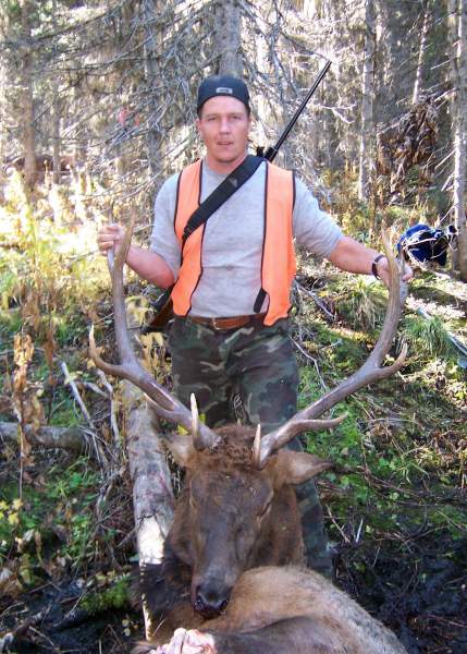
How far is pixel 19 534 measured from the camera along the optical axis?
4820 millimetres

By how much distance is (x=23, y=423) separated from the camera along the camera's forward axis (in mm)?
5102

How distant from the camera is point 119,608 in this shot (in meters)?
4.37

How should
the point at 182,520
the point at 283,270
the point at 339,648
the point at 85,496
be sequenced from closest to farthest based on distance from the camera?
the point at 339,648 → the point at 182,520 → the point at 283,270 → the point at 85,496

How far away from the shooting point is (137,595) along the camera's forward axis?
11.6 ft

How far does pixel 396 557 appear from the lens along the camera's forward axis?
5.00 meters

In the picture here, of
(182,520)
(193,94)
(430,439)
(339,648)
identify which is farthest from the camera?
(193,94)

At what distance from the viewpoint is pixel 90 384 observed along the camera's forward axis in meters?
6.18

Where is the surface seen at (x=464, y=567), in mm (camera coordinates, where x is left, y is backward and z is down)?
(-1750, -4922, 1820)

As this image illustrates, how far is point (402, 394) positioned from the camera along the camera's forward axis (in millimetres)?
7137

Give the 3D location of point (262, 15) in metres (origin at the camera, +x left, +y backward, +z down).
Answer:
(-0.34, -7.60, -3.64)

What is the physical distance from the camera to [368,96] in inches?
571

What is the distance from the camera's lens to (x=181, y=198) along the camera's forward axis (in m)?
4.30

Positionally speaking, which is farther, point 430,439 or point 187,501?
point 430,439

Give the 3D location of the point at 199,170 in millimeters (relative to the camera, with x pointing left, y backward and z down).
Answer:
(225, -4332, -1043)

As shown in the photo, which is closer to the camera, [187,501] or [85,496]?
[187,501]

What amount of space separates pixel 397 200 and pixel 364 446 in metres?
9.13

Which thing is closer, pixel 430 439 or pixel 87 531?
pixel 87 531

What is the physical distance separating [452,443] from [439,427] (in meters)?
0.27

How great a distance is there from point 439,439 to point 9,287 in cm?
501

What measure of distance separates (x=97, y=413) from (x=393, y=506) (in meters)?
2.76

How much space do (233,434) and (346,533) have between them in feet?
6.48

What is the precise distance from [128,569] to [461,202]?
25.1 ft
